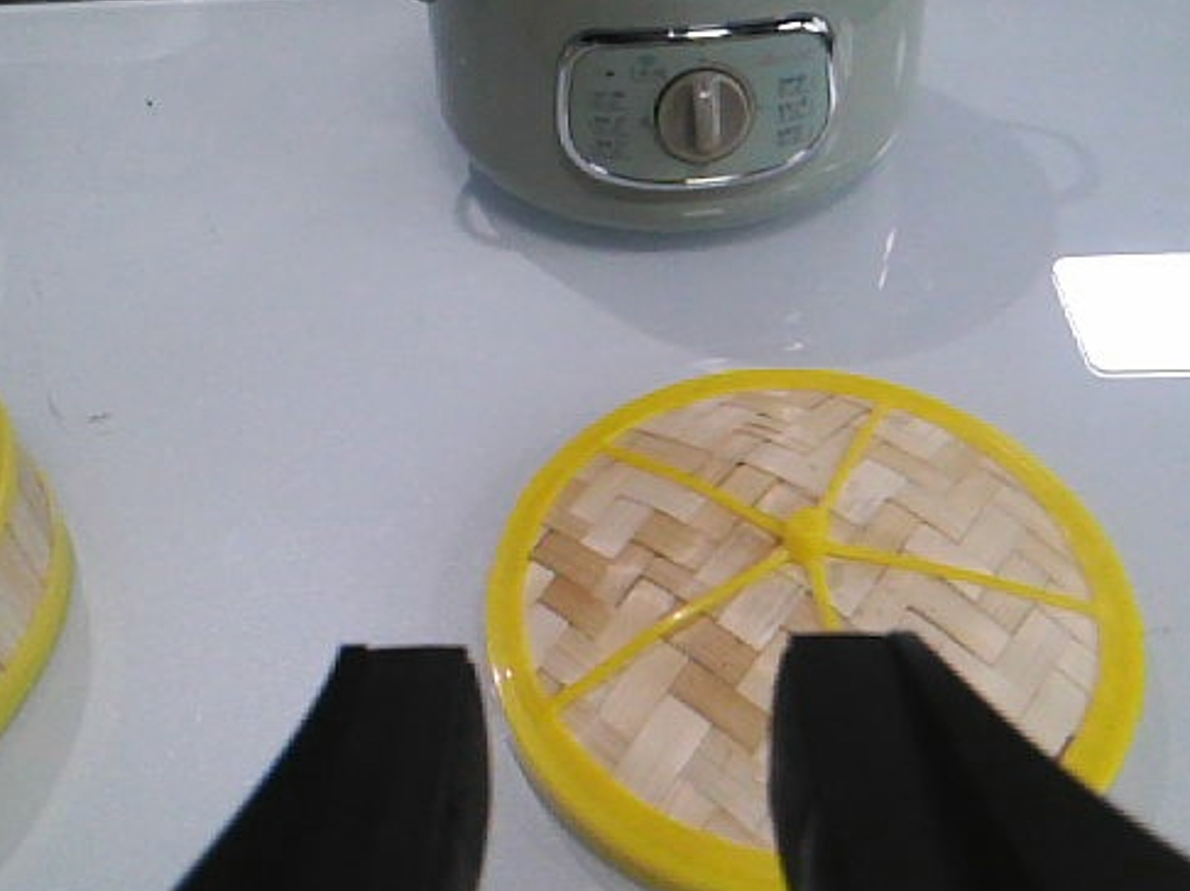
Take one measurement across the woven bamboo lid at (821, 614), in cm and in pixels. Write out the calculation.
True size ≈ 21.9 cm
Endpoints: (520, 748), (1078, 501)
Size in pixels = √((1078 − 520)² + (748 − 501)²) = 610 px
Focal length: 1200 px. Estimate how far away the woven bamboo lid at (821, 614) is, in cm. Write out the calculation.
Distance from the camera = focal length × true size ÷ size in pixels = 1200 × 21.9 ÷ 610 = 43.1 cm
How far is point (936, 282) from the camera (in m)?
0.561
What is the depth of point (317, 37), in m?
0.750
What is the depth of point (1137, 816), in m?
0.377
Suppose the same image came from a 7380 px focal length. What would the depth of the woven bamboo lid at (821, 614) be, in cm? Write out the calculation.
Distance from the camera = focal length × true size ÷ size in pixels = 7380 × 21.9 ÷ 610 = 265.0 cm
